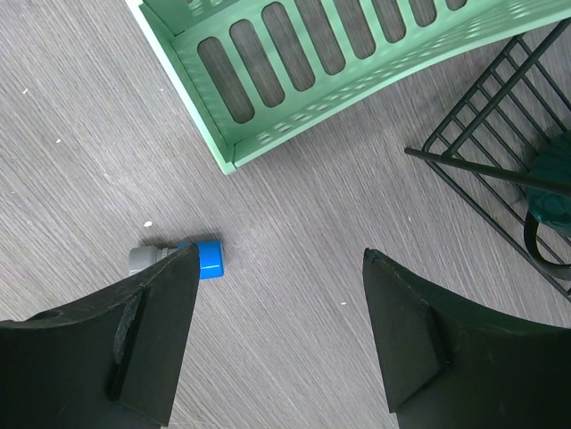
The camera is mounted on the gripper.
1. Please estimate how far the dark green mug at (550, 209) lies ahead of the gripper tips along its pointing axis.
8.4 cm
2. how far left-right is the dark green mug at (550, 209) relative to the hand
Right: 19.5 cm
